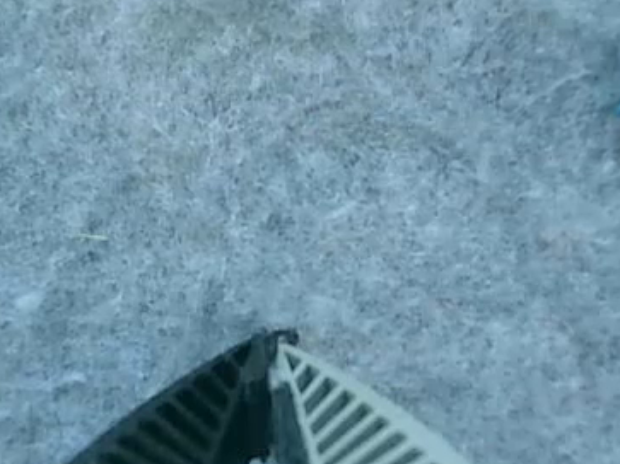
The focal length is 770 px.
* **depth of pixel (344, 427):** 102 mm
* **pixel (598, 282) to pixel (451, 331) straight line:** 25 mm
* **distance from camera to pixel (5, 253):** 150 mm
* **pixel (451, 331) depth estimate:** 131 mm
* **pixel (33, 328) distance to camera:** 148 mm
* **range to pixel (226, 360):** 122 mm
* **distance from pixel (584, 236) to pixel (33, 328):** 102 mm
